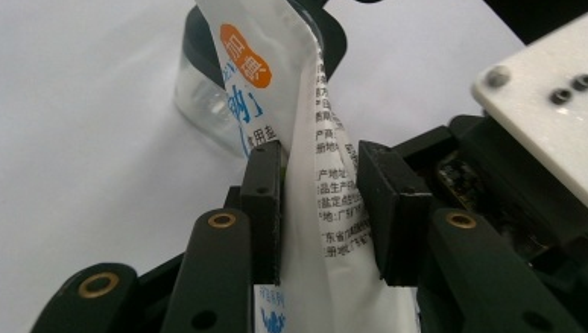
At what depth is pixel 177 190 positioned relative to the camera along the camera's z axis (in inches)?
8.14

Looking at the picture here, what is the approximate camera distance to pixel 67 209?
181mm

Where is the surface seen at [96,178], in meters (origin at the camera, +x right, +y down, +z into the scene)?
(-0.116, 0.007, 0.191)

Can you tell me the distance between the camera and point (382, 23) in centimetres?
32.3

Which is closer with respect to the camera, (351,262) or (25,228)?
(351,262)

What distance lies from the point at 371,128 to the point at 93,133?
0.206 m

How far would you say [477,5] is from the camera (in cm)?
39.6

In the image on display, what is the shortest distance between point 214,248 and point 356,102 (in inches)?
9.49

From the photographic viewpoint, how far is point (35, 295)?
0.166 m

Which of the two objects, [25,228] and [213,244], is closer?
[213,244]

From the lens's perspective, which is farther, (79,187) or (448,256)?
(79,187)

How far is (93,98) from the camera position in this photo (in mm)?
202

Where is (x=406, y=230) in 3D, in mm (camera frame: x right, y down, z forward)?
(26, 15, 76)

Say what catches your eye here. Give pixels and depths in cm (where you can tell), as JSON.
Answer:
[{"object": "pouch", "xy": [300, 134]}, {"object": "jar", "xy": [201, 96], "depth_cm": 18.2}]

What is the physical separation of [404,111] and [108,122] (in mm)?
240

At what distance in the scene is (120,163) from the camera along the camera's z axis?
0.650 ft

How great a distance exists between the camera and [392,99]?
30.1 cm

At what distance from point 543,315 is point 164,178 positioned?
0.644 ft
